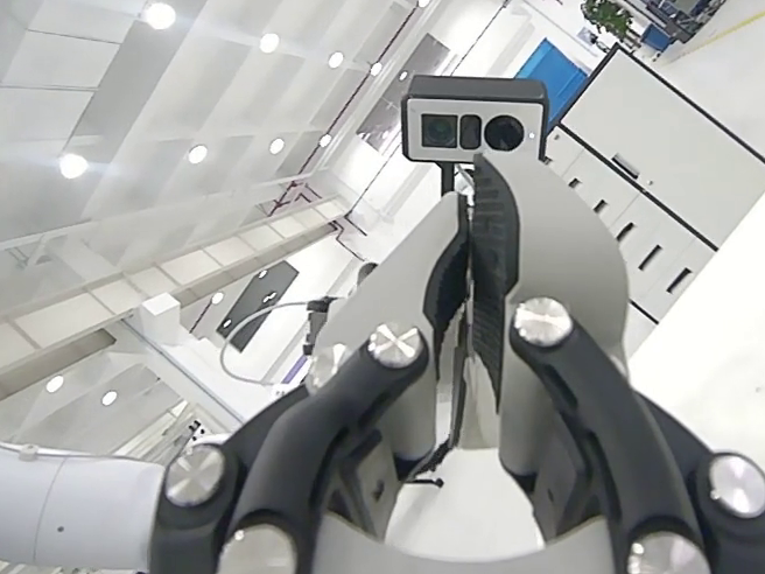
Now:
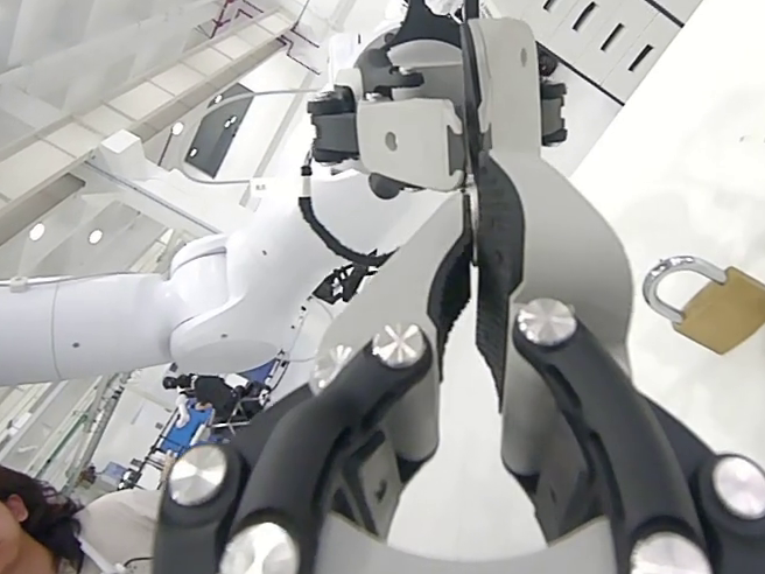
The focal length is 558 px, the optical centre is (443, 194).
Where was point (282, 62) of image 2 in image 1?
[330, 246]
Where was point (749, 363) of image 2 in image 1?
out of view
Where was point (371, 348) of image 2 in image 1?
on the gripper
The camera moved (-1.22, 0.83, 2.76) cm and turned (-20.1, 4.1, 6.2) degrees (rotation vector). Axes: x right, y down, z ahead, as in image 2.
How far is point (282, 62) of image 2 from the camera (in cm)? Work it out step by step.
Match in image 1: (330, 246)
Lens distortion: small
Corrected for the turn = (330, 246) rotated by (20.1, -4.1, -6.2) degrees = (280, 61)
Disparity in x = 280 - 282 = -2 px, too small to triangulate
Estimated depth ≈ 603.6 cm
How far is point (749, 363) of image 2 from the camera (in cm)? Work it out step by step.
Match in image 1: out of view, so can't triangulate
Estimated depth ≈ 26.6 cm
